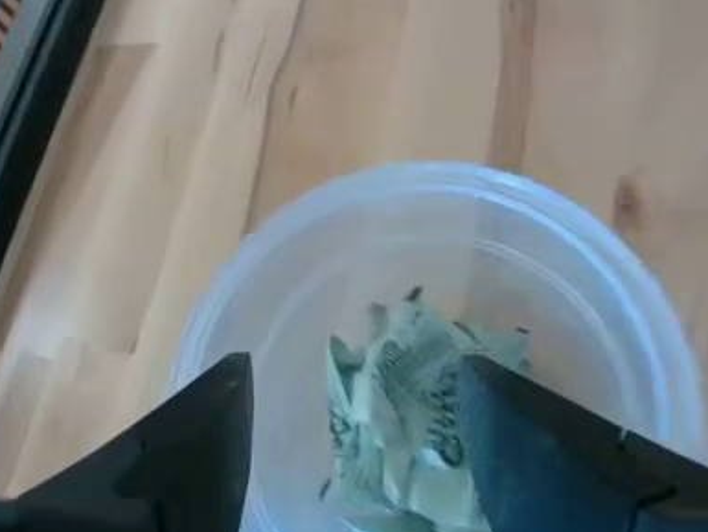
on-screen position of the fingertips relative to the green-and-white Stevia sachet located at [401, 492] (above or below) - above
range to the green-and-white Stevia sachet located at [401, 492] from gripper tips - 5 cm
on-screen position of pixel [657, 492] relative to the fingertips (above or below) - below
